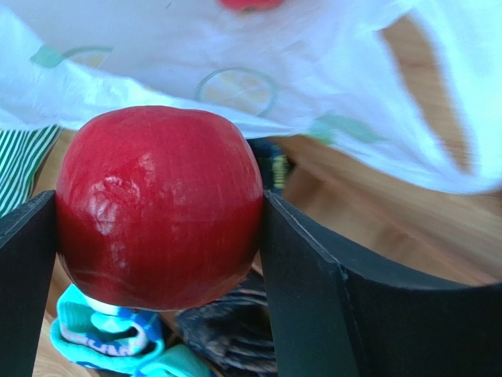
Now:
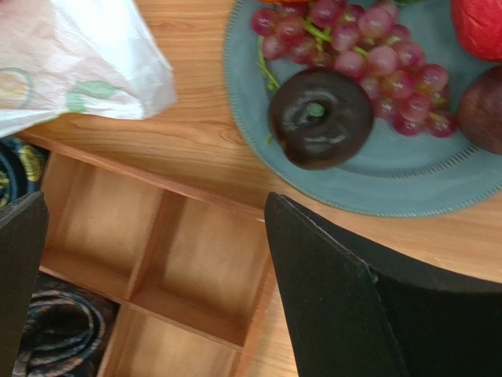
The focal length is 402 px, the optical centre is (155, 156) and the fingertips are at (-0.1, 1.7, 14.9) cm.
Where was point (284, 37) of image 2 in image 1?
out of view
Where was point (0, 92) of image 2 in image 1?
[243, 93]
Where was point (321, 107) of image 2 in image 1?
out of view
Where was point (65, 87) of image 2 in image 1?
[311, 111]
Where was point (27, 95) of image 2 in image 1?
[268, 104]
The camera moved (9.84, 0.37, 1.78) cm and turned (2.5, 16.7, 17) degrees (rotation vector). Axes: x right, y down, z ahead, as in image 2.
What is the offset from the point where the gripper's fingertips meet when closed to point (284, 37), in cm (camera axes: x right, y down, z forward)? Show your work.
In image 1: out of view, so can't triangulate
Depth ≈ 26.2 cm
Right of the camera = (x - centre x) · depth / focal length = (284 - 155) · 26.2 / 402 = 8.4 cm
Down from the camera = (y - centre y) · depth / focal length = (37 - 156) · 26.2 / 402 = -7.8 cm
Offset = (right, down, depth) - fingertips = (8.4, -7.8, 26.2) - (-0.1, 1.7, 14.9) = (8.5, -9.5, 11.3) cm
Between the fingers? no
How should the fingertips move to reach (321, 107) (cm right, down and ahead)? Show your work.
In image 1: out of view, so can't triangulate
Depth ≈ 23.0 cm
Right of the camera = (x - centre x) · depth / focal length = (321 - 155) · 23.0 / 402 = 9.5 cm
Down from the camera = (y - centre y) · depth / focal length = (107 - 156) · 23.0 / 402 = -2.8 cm
Offset = (right, down, depth) - fingertips = (9.5, -2.8, 23.0) - (-0.1, 1.7, 14.9) = (9.6, -4.5, 8.1) cm
Between the fingers? no
